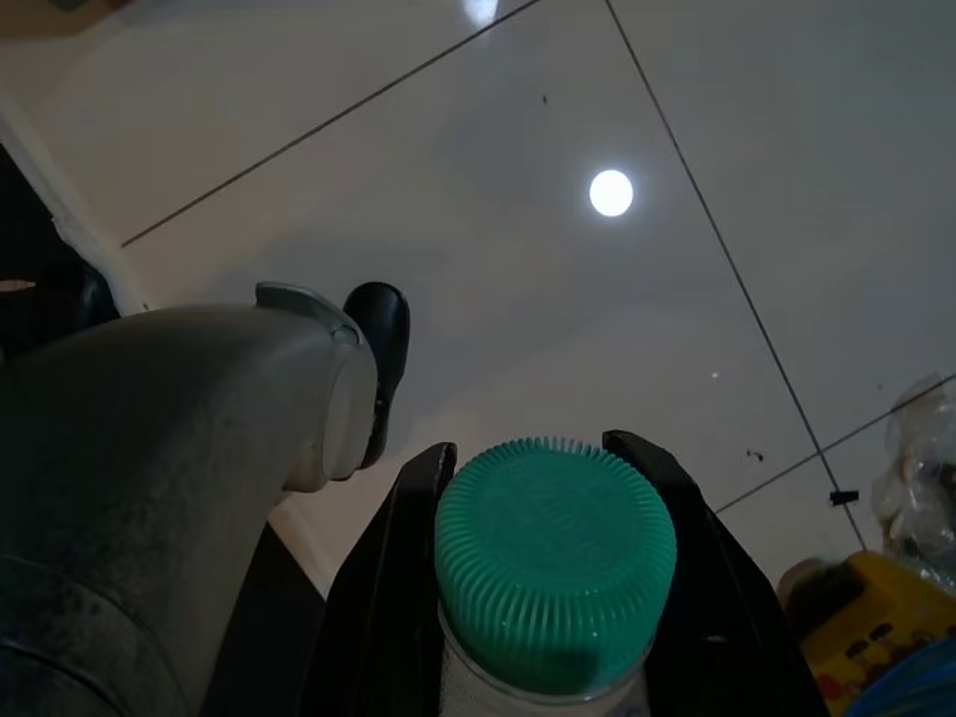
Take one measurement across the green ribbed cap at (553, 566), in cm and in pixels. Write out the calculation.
Physical size ≈ 2.6 cm
Endpoints: (436, 566), (674, 566)
Size in pixels = 674 - 436 = 238 px
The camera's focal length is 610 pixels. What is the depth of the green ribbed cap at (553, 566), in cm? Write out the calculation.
Depth = focal length · physical size / size in pixels = 610 · 2.6 / 238 = 6.7 cm
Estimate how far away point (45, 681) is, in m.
0.089
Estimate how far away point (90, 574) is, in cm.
10.0
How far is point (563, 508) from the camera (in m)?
0.070
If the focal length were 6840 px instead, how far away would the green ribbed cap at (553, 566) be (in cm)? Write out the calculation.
Depth = focal length · physical size / size in pixels = 6840 · 2.6 / 238 = 74.7 cm
